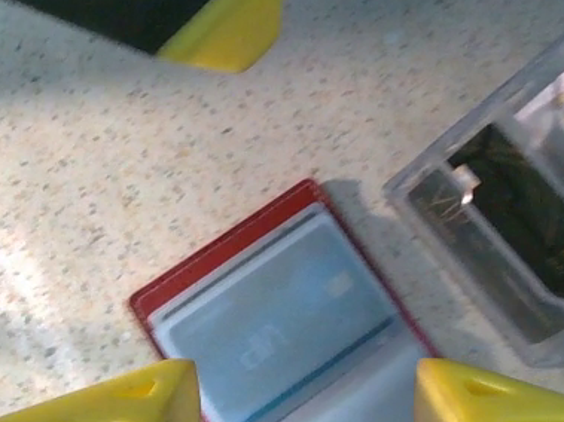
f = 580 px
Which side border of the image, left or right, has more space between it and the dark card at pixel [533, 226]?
left

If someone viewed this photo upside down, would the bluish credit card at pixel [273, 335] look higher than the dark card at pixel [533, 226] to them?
yes

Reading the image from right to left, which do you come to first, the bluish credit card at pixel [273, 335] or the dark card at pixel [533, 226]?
the dark card

